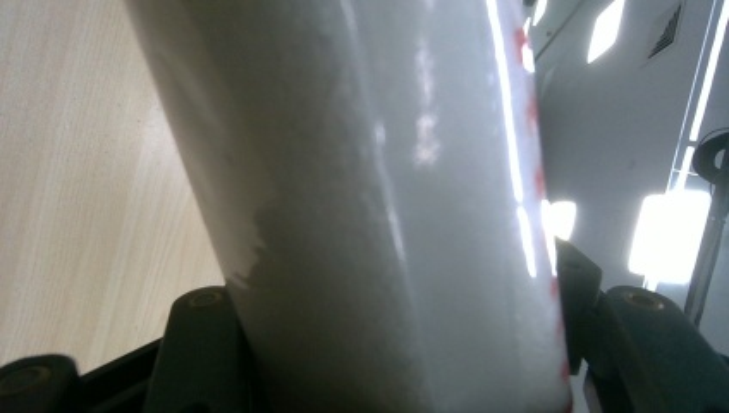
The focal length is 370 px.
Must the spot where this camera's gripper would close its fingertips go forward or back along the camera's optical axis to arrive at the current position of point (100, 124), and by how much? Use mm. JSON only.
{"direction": "forward", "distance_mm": 65}

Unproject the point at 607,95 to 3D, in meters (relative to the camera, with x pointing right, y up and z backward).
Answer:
(1.396, 0.640, -2.111)

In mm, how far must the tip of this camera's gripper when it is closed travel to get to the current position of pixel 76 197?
157

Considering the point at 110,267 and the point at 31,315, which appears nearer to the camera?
the point at 31,315

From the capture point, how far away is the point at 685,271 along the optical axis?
6.061 ft

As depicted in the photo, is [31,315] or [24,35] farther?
[31,315]

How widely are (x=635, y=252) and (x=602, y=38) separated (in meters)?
1.225

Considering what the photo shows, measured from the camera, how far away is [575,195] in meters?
2.531

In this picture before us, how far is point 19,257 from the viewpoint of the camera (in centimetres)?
15.6

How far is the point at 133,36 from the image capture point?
183mm

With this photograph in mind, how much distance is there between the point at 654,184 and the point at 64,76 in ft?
7.924

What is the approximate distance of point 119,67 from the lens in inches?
7.06

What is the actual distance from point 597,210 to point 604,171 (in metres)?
0.268

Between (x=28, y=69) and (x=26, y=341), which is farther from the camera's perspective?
(x=26, y=341)

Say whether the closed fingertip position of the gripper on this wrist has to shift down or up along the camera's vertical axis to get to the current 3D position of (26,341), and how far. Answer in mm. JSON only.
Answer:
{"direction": "down", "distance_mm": 53}

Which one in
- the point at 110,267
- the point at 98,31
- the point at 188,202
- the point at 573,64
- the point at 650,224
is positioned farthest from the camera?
the point at 573,64

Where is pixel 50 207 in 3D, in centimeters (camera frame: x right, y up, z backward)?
(-13.7, 0.0, -16.3)

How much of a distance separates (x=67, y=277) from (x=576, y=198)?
2.836 meters

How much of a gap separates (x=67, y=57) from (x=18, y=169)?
50 millimetres

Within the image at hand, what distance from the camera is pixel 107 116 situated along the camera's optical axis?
180 mm

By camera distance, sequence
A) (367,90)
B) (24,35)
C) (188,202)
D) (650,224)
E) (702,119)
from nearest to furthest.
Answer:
1. (367,90)
2. (24,35)
3. (188,202)
4. (702,119)
5. (650,224)

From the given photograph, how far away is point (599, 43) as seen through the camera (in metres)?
2.132

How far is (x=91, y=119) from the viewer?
172 millimetres

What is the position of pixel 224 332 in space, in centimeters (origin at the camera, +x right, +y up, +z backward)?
(-2.4, -2.2, -6.6)

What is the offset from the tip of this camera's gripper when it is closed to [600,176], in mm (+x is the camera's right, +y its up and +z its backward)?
(1457, 201, -2172)

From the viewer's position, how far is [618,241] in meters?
2.223
